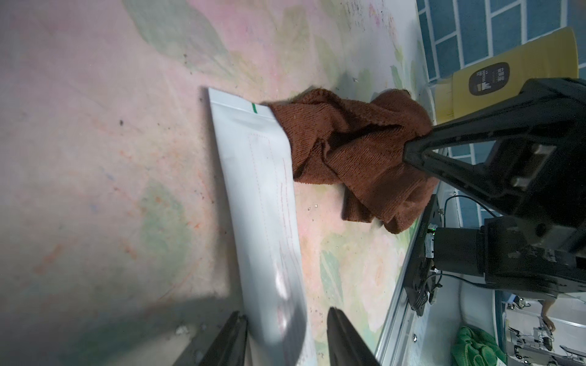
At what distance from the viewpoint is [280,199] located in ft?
0.37

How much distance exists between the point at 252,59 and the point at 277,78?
0.74 inches

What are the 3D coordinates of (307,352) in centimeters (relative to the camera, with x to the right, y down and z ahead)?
(1.2, 8.3, 11.6)

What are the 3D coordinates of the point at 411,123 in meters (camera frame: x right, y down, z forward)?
(0.086, -0.046, 0.141)

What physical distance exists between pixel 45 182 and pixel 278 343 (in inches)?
4.11

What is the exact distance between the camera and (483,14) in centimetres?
39.2

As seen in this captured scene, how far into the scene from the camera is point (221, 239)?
0.10m

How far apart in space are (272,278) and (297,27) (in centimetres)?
15.3

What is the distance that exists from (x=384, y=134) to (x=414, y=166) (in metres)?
0.03

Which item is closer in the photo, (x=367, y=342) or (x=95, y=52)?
(x=95, y=52)

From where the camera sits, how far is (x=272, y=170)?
0.11 meters

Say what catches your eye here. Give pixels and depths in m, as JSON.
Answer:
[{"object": "tube", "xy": [263, 196], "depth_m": 0.107}]

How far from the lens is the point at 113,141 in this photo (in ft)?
0.24

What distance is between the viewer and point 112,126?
2.86 inches

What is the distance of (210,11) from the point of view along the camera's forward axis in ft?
0.33

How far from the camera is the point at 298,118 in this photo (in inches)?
5.05

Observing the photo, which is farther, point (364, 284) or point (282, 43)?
point (364, 284)

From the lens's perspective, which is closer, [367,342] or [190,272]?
[190,272]
